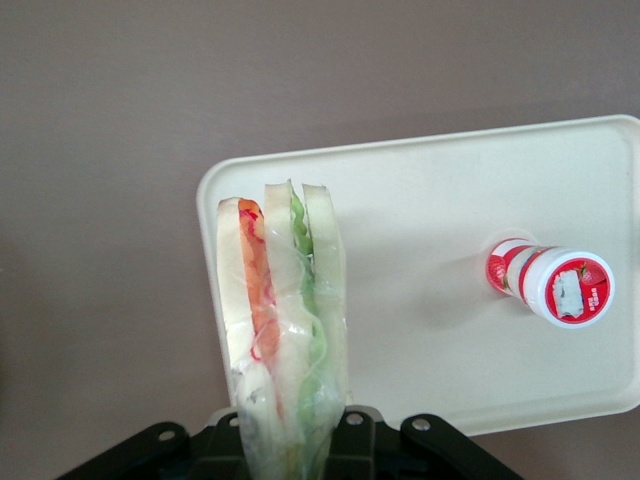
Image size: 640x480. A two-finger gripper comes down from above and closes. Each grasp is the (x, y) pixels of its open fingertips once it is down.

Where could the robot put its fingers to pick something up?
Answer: [[529, 327], [568, 232]]

